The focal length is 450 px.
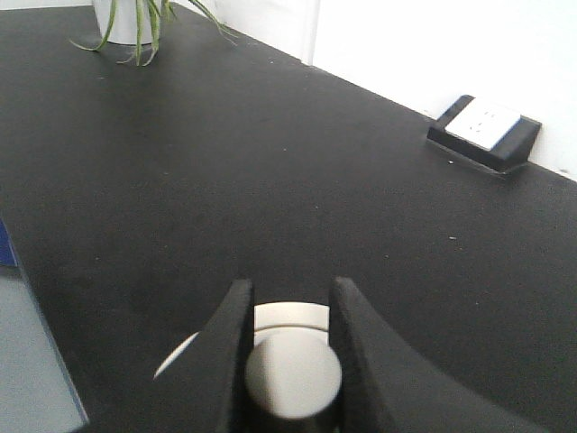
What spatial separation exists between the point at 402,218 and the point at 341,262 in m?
0.133

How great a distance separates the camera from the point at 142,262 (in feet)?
1.580

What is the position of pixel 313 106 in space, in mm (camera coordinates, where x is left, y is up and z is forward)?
(-54, 190, 899)

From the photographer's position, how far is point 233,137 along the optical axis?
752 millimetres

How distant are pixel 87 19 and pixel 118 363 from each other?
4.003 ft

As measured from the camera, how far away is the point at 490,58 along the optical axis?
773mm

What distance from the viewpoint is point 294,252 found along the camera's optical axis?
0.515m

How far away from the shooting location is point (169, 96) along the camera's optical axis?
87.6cm

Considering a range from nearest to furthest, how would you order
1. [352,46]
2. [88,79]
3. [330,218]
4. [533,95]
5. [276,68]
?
[330,218]
[533,95]
[88,79]
[352,46]
[276,68]

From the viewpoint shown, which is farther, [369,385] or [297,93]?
[297,93]

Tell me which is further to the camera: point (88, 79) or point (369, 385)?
point (88, 79)

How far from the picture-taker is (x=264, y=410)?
0.293 ft

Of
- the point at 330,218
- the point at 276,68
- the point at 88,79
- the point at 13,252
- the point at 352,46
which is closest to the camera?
the point at 13,252

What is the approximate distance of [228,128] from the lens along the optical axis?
77.8 cm

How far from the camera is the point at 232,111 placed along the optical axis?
84.3 centimetres

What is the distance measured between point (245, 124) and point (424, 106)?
1.228 feet

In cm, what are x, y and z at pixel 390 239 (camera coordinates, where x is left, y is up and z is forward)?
(-13.0, -4.8, 55.2)

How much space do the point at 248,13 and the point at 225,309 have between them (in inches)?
52.10

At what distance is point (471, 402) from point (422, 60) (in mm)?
903

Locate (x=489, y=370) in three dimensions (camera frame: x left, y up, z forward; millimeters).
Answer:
(-182, -152, 402)

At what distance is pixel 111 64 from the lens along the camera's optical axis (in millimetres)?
1002

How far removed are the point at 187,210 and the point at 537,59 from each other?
1.954 feet

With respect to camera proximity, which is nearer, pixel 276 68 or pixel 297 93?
pixel 297 93
